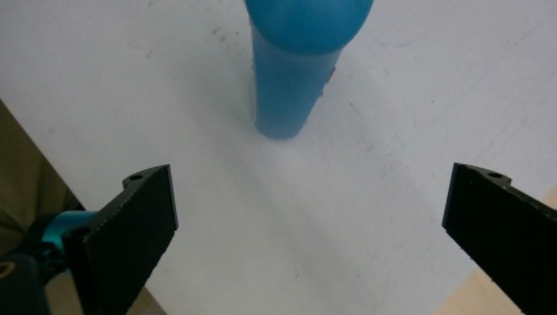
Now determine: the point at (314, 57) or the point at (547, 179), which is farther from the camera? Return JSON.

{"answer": "point at (547, 179)"}

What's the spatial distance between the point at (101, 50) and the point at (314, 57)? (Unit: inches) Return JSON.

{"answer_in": 9.1}

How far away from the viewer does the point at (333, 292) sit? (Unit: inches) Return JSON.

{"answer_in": 9.3}

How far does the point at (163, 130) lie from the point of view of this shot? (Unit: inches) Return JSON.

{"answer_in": 9.7}

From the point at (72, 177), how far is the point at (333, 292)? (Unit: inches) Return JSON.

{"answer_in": 9.3}

